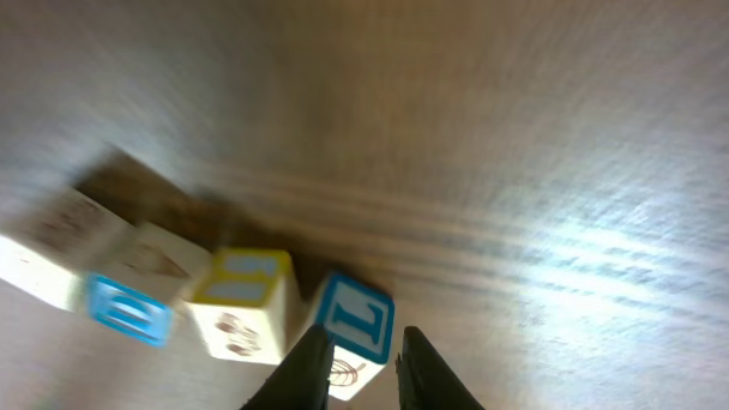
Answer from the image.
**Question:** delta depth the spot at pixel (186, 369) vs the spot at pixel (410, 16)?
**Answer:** Roughly 11.9 cm.

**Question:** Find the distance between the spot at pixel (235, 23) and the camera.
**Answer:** Roughly 11.2 cm.

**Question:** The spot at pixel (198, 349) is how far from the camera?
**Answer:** Roughly 20.9 cm.

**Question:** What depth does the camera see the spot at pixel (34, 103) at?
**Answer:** Roughly 14.0 cm.

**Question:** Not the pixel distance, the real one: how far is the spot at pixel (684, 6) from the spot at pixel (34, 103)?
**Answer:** Roughly 20.3 cm.

